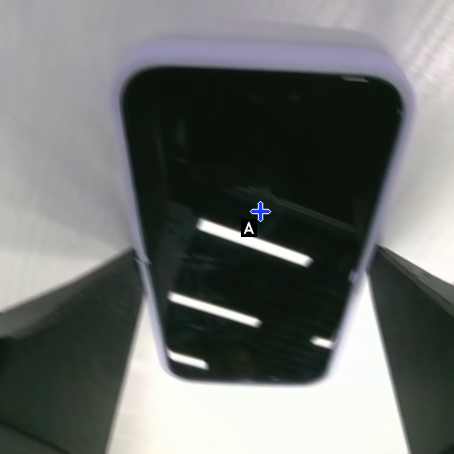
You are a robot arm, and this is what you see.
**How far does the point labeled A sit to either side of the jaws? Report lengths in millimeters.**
right: 1

